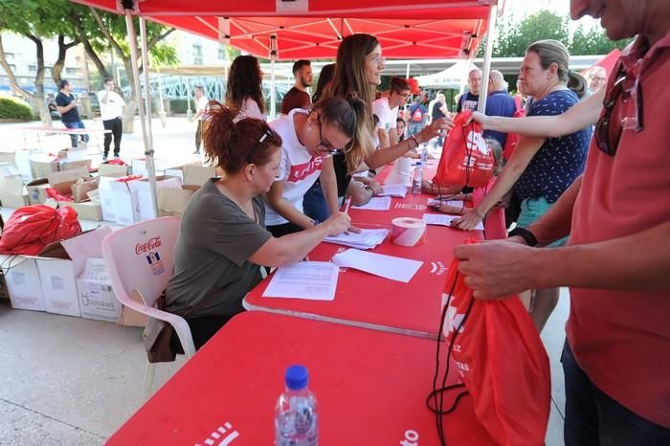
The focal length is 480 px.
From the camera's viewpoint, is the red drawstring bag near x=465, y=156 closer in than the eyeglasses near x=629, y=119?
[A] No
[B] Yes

A

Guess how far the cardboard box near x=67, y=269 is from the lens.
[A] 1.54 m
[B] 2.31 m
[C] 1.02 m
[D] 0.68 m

B

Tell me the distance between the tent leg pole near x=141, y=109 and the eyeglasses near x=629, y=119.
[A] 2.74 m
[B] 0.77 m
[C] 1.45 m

A

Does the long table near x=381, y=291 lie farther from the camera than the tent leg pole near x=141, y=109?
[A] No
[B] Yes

A

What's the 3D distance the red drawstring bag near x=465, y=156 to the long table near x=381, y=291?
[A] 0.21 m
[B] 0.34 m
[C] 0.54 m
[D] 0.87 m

D

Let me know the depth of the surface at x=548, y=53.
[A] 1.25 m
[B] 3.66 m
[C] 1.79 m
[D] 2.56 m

C

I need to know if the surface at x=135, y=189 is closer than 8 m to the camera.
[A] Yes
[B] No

A

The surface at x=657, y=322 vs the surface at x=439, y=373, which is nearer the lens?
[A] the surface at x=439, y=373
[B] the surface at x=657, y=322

B

